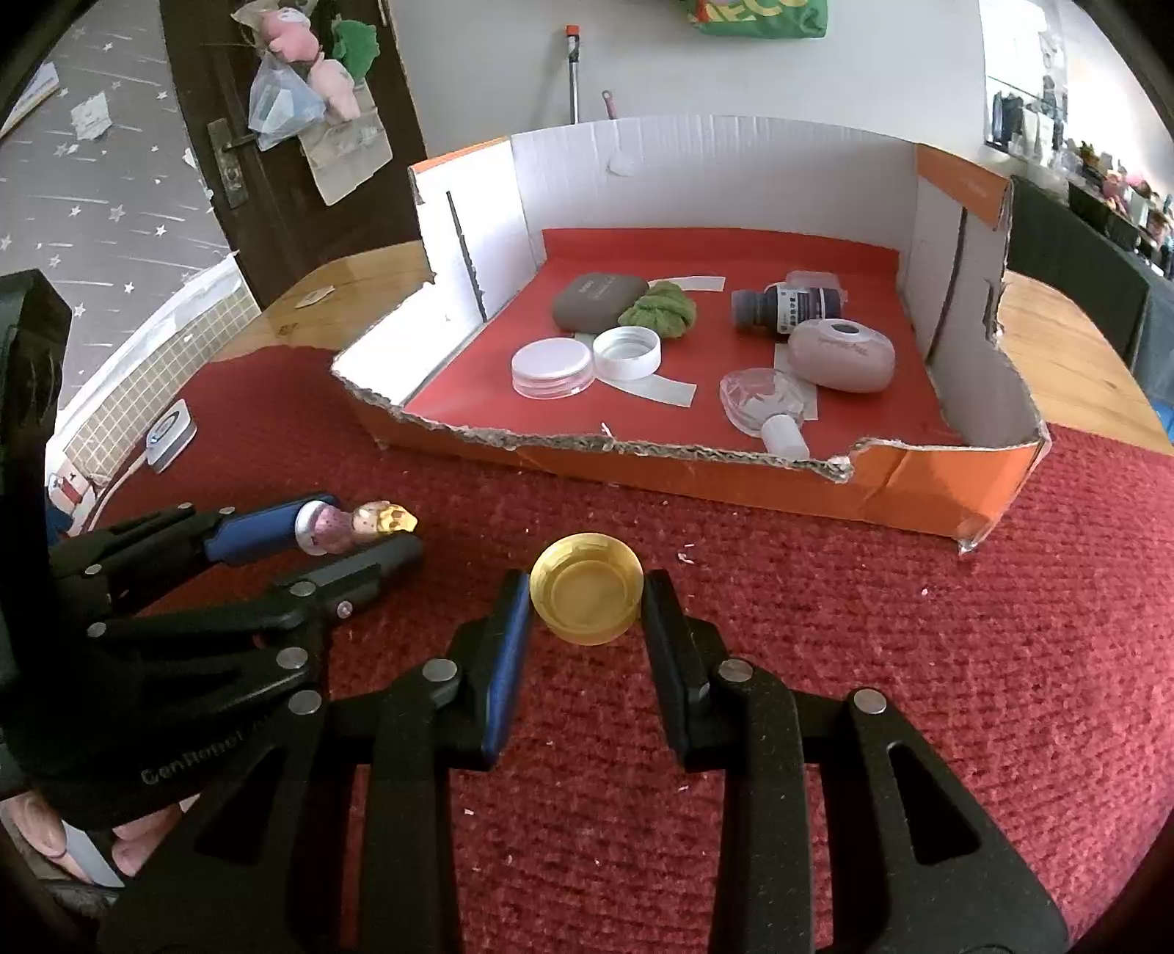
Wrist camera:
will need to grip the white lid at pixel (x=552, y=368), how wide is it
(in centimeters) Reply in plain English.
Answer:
The white lid at pixel (x=552, y=368) is approximately 3.7 centimeters in width.
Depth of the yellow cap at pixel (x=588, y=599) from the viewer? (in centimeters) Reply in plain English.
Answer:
The camera sees the yellow cap at pixel (x=588, y=599) at a depth of 11.8 centimeters.
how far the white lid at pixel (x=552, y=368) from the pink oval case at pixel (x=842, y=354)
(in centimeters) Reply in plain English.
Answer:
The straight-line distance between the white lid at pixel (x=552, y=368) and the pink oval case at pixel (x=842, y=354) is 12.9 centimeters.
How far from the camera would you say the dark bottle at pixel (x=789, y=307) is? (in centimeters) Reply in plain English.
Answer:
From where the picture was taken, the dark bottle at pixel (x=789, y=307) is about 20.1 centimeters away.
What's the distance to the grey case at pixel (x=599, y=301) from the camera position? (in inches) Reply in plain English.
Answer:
From the viewpoint of this photo, the grey case at pixel (x=599, y=301) is 9.2 inches away.
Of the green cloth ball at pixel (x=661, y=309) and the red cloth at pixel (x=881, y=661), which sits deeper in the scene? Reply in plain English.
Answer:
From the camera's viewpoint, the farther of the green cloth ball at pixel (x=661, y=309) and the red cloth at pixel (x=881, y=661) is the green cloth ball.
